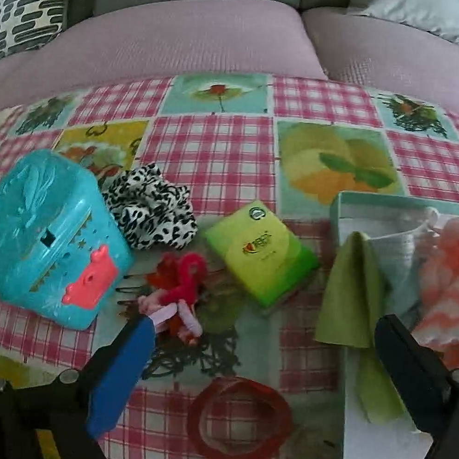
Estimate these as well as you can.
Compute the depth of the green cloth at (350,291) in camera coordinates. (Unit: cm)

around 14.6 cm

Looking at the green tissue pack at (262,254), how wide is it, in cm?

around 6.3 cm

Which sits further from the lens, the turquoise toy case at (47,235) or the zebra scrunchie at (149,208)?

the zebra scrunchie

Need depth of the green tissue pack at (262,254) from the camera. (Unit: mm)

around 169 mm

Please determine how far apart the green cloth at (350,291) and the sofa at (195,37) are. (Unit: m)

around 0.472 m

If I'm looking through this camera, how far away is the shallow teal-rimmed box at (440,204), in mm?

around 190 mm

